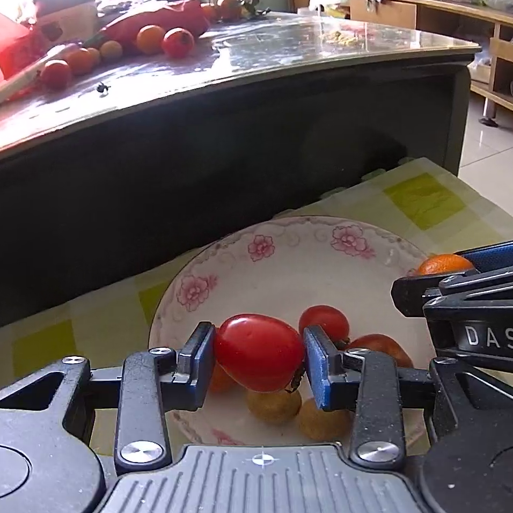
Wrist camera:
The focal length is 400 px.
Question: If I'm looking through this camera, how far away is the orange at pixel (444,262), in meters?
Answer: 0.171 m.

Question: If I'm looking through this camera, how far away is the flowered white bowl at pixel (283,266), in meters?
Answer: 0.281 m.

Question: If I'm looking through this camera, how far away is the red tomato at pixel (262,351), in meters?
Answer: 0.133 m.

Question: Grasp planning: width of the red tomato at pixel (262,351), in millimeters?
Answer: 31 mm.

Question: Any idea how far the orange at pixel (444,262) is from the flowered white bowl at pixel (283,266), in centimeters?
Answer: 13.0 cm.

